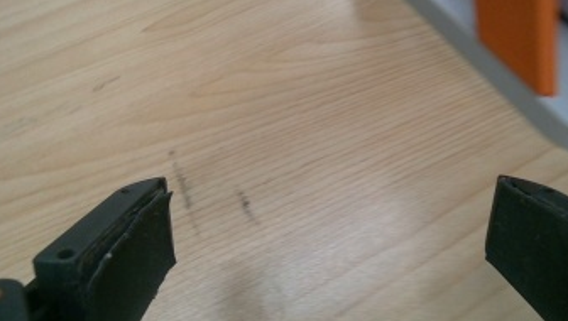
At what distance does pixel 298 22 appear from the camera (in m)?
0.19

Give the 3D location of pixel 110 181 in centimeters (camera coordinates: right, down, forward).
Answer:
(-7.4, 0.9, 15.7)

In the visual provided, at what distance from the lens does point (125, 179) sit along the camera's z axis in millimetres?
157

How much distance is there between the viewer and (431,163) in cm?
14.6

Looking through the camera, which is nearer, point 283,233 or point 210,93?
point 283,233

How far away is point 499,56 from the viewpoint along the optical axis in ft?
0.49

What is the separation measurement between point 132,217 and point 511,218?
0.09 metres

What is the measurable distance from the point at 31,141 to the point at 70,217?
0.158 feet

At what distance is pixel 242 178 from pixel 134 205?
2.92 inches

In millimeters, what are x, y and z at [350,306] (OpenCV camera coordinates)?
(23, 50, 124)

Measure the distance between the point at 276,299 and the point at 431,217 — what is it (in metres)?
0.07

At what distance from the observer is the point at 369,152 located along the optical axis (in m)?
0.15

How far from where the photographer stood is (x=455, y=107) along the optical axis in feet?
0.52

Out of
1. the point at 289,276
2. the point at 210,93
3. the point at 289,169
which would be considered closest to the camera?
the point at 289,276

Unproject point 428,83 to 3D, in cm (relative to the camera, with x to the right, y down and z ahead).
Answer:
(6.5, -3.4, 16.5)

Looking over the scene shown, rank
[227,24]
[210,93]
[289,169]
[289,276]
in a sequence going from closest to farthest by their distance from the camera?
[289,276], [289,169], [210,93], [227,24]

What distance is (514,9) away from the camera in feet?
0.44

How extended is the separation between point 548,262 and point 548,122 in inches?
3.56

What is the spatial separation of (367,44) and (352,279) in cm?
11.2

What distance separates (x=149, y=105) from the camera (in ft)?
0.57

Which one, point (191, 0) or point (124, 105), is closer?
point (124, 105)

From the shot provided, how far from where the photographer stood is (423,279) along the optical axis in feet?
0.41

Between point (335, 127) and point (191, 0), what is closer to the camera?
point (335, 127)
